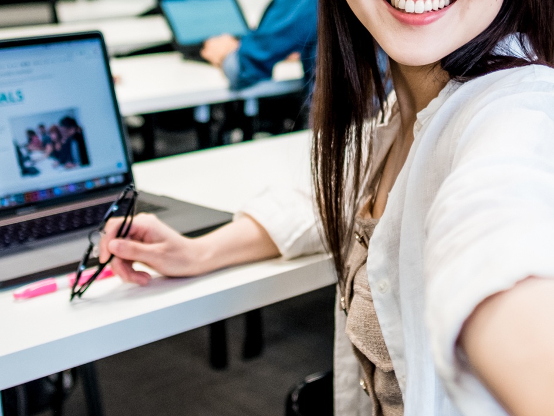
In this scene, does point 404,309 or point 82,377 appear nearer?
point 404,309

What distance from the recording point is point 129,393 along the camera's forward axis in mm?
2718

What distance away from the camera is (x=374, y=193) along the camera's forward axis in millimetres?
1124

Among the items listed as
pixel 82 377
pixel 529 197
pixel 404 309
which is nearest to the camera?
pixel 529 197

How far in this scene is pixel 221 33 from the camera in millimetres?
3442

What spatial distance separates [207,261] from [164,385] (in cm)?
151

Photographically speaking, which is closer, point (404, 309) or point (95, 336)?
point (404, 309)

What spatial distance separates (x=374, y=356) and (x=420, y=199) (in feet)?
0.76

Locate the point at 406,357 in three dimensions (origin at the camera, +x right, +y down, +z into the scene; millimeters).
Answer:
(112, 128, 839)

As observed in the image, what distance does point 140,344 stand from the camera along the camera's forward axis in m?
1.20

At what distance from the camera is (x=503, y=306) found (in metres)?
0.53

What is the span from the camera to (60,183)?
1621 mm

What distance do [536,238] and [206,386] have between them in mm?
2259

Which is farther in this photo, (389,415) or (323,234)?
(323,234)

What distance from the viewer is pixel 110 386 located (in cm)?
277

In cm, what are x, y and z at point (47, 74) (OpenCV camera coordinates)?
(-36, -21, 159)

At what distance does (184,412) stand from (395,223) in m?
1.83

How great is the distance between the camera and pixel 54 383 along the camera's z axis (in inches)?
88.4

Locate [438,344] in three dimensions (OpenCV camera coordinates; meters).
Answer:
(0.09, 0.08, 0.54)

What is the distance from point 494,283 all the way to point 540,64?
41cm

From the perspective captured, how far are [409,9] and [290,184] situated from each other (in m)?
0.89

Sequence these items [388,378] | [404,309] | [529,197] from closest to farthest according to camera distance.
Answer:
[529,197] < [404,309] < [388,378]

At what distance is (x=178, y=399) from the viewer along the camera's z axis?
2.67 metres
